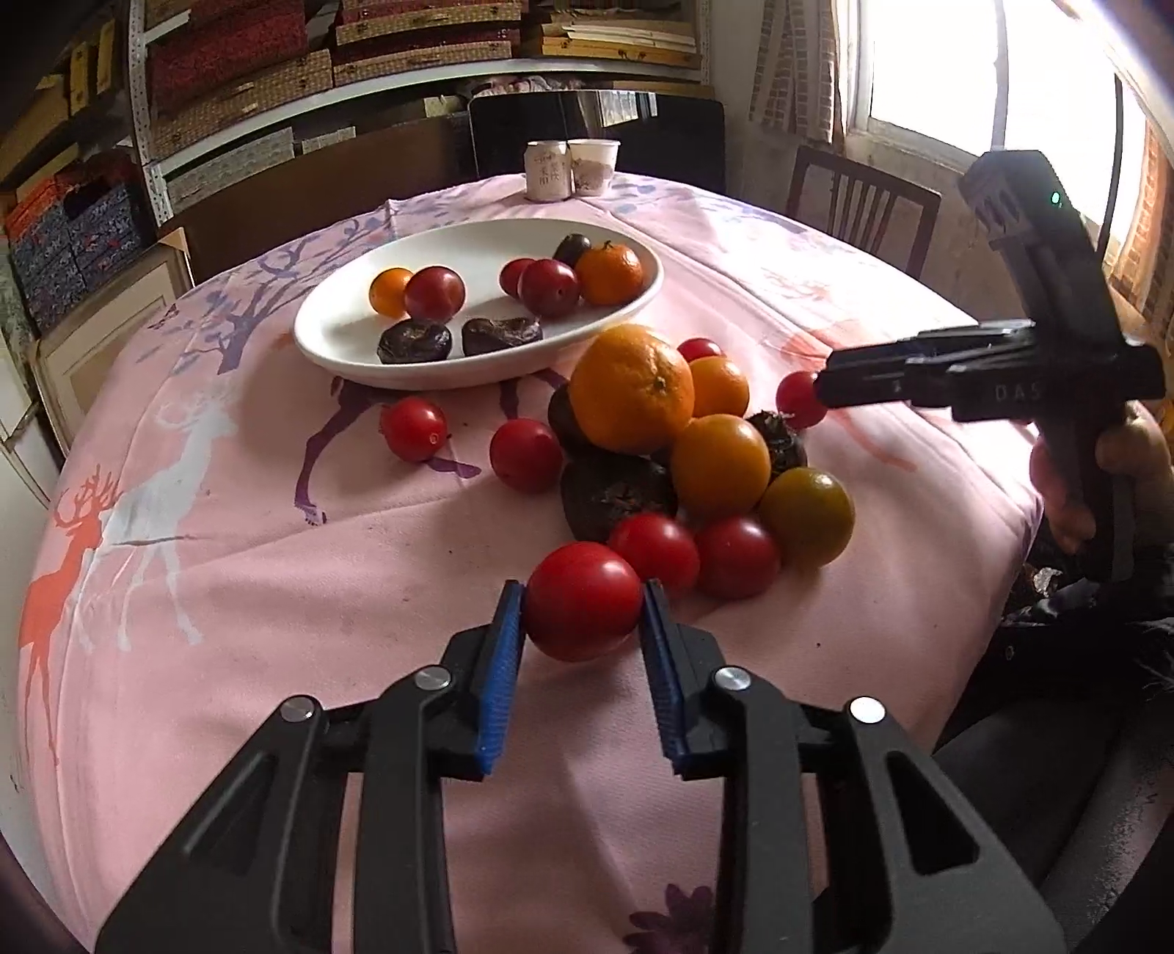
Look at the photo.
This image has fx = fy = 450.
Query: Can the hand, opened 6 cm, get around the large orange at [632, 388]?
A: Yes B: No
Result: A
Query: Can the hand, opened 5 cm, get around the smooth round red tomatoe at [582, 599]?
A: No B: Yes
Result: B
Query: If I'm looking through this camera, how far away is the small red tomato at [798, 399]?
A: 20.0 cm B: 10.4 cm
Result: A
